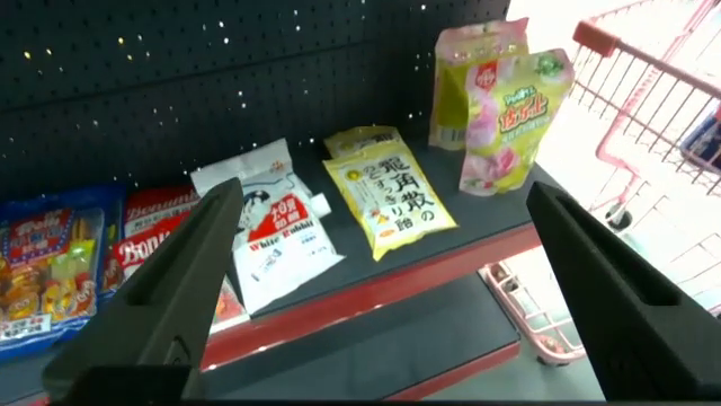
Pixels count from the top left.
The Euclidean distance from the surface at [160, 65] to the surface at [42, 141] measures 18.3 centimetres.
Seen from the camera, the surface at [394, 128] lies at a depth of 65.8 centimetres.
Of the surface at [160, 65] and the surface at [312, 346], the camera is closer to the surface at [160, 65].
